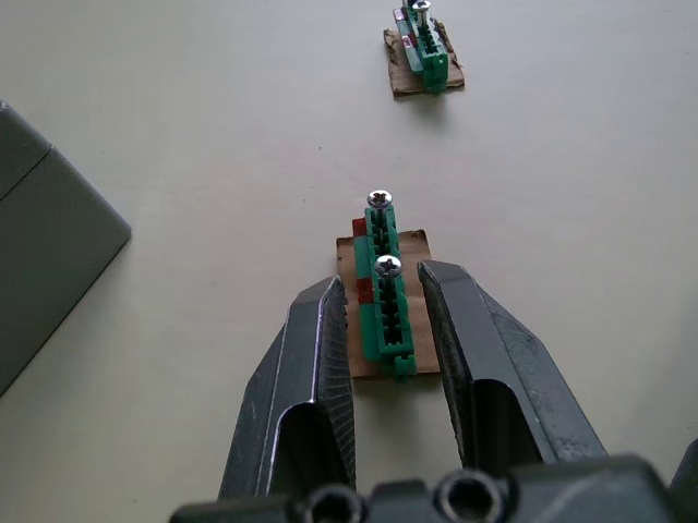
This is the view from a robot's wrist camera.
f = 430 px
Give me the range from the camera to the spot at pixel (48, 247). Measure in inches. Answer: That's 4.8 in.
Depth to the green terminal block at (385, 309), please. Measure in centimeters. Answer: Roughly 10.6 cm.
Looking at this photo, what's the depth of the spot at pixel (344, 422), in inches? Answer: Roughly 2.9 in from the viewpoint.
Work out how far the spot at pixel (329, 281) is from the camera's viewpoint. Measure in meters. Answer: 0.105 m or so.
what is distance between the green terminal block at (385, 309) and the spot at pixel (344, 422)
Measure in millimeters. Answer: Roughly 38 mm.
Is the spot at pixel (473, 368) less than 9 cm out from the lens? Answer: yes
